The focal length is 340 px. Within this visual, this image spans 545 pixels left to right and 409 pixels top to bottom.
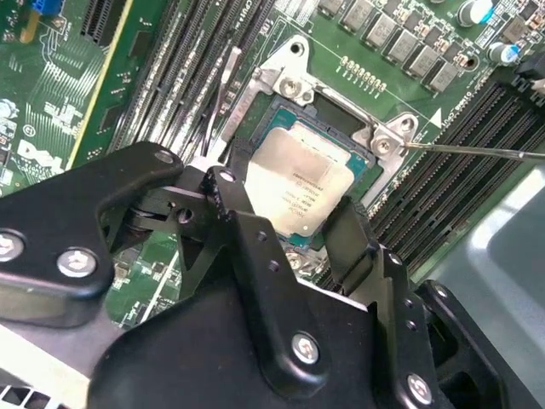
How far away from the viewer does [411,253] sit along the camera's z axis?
0.172 m

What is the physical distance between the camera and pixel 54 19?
0.129 m

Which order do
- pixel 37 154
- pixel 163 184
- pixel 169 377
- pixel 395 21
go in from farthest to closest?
pixel 37 154 → pixel 395 21 → pixel 163 184 → pixel 169 377

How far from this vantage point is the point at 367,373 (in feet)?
0.241

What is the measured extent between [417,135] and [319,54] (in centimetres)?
5.5

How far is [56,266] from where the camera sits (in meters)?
0.058

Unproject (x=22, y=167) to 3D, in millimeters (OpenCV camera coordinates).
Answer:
(-116, -16, 156)

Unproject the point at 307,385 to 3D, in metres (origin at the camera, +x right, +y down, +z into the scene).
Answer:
(0.006, 0.032, 0.058)

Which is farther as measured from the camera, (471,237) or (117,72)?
(471,237)

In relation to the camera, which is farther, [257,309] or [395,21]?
[395,21]

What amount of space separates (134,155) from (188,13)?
64 mm

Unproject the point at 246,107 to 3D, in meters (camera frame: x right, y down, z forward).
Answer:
(-0.010, -0.039, 0.141)

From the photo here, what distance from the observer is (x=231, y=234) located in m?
0.088

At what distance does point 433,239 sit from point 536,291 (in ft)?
0.154

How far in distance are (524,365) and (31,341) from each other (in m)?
0.152

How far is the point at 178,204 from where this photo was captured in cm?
10.3

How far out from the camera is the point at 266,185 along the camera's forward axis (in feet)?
0.488

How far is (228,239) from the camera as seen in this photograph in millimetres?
90

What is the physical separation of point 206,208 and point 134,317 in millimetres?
126

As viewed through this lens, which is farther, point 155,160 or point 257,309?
point 155,160

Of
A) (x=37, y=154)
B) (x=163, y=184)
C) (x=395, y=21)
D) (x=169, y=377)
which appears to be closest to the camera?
(x=169, y=377)

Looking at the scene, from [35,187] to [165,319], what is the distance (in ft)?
0.132

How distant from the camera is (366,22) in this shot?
0.416 ft
